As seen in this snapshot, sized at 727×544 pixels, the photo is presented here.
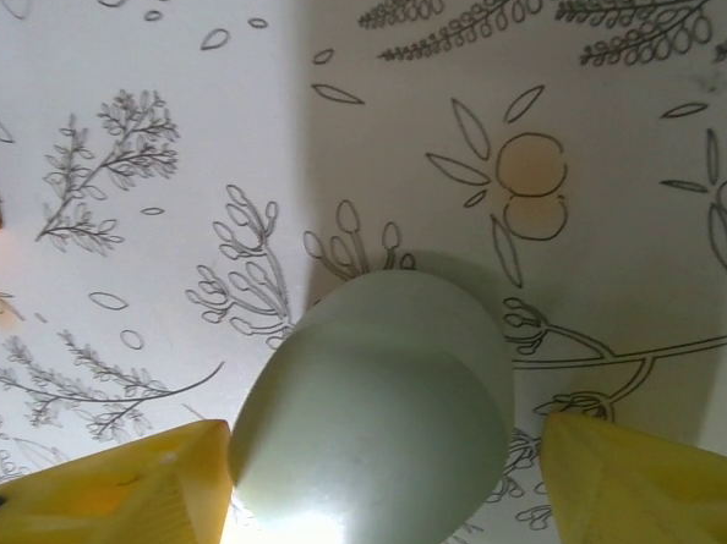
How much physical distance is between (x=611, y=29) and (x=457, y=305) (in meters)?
0.044

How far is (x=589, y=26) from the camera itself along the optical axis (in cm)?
6.3

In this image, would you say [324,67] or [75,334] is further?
[75,334]

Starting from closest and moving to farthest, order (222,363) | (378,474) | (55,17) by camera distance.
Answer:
(378,474) → (55,17) → (222,363)

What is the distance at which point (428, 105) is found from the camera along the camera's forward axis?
75 mm

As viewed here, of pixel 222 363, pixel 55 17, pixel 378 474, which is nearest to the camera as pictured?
pixel 378 474

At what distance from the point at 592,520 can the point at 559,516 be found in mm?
13

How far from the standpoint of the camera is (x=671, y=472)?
6.5 cm

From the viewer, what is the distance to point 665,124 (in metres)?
0.065

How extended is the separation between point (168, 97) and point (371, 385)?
0.220ft

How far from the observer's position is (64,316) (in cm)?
12.8

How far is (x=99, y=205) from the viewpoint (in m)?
0.107

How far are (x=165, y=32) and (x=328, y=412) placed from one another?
0.072 metres

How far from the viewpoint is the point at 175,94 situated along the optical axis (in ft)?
0.294

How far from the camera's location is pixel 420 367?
63 mm

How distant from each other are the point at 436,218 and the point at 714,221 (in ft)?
0.136

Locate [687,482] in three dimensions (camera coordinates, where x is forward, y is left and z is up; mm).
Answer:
(63, -44, -29)

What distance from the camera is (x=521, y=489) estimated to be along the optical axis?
0.325 feet

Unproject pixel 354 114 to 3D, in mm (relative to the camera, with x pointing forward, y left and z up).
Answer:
(79, 2, 26)

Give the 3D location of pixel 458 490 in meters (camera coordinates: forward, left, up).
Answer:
(0.065, -0.013, -0.030)

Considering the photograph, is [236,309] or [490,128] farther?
[236,309]

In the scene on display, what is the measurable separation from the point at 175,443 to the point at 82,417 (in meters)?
0.091

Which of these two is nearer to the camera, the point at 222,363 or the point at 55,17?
the point at 55,17
